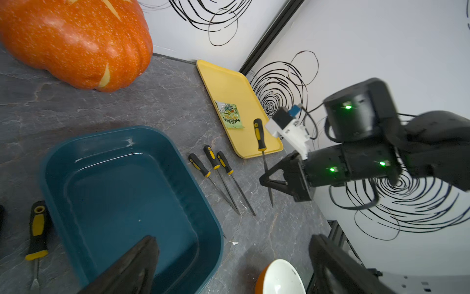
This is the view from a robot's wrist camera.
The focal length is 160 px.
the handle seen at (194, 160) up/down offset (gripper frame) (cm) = down: 10
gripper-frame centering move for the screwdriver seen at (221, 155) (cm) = left: 3; down: 12
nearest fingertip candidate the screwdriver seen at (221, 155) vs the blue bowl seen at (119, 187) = blue bowl
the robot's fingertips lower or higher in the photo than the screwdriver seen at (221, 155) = lower
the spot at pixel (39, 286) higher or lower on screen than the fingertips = lower
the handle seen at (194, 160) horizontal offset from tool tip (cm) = left: 9
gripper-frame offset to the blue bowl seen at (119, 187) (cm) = left: 19; down: 9; forward: 15
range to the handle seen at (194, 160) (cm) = 37
